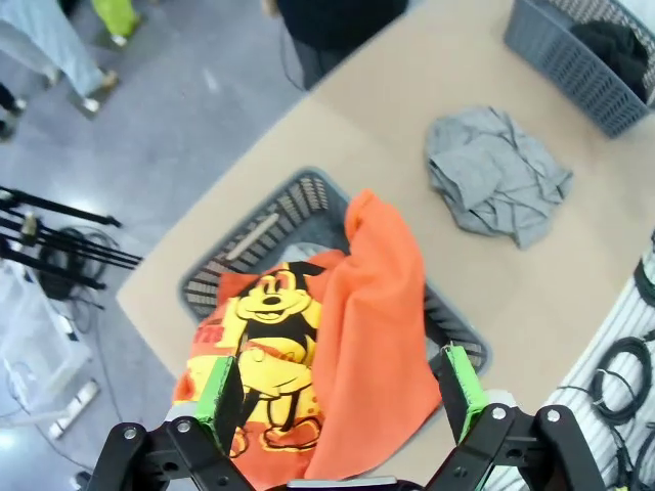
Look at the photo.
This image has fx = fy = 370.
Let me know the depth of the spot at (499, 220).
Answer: ~0.478 m.
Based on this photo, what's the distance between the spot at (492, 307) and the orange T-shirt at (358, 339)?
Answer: ~0.245 m.
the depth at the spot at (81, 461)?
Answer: ~1.355 m.
